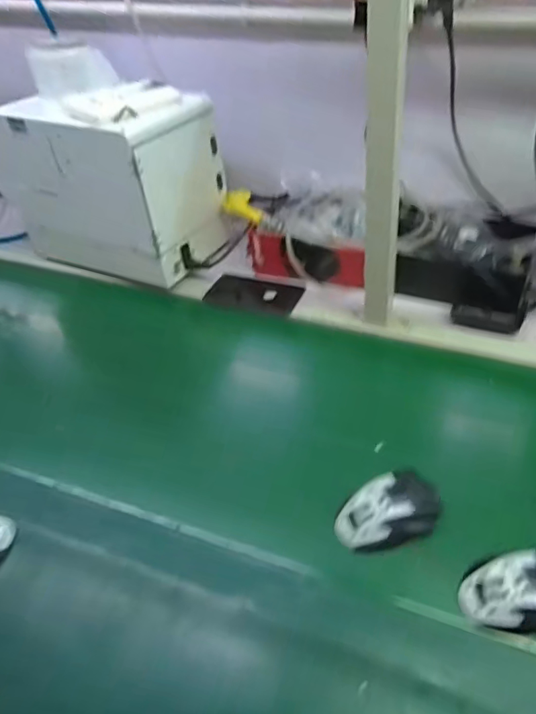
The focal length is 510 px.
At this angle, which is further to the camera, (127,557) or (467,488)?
(467,488)

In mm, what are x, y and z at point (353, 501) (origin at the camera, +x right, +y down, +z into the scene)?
(98, 161, 564)

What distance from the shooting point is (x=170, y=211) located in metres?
0.86

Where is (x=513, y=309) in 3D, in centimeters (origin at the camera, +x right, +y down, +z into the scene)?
(38.9, -7.5, 76.9)

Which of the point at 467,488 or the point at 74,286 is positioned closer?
the point at 467,488

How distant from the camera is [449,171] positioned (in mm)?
857

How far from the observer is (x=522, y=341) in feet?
2.48

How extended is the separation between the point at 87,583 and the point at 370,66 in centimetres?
63.2

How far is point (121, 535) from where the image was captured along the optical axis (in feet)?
1.94

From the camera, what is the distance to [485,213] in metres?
0.87

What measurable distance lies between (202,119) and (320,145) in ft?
0.96

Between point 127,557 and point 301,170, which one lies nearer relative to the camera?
point 127,557

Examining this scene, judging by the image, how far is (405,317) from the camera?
80.2cm

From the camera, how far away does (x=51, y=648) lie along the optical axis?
0.50 metres

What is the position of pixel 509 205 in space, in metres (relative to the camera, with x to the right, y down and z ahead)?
(0.417, -0.262, 0.841)

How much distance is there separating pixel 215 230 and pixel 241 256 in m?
0.08

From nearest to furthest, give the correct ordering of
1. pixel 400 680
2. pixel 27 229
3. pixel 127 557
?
pixel 400 680
pixel 127 557
pixel 27 229

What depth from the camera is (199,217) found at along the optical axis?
0.94 metres

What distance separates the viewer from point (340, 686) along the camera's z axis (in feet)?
1.45

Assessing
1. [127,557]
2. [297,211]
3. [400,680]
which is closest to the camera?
[400,680]

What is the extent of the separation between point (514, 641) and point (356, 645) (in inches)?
5.94

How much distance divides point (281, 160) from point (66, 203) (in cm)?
42.7

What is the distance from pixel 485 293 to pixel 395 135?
29.8 cm
